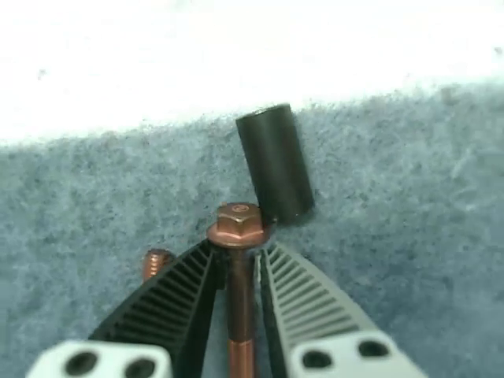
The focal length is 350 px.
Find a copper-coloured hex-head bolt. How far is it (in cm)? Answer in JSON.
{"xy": [156, 257], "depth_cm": 12.5}
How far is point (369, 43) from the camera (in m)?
0.115
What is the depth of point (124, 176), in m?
0.126
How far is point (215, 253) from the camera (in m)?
0.114
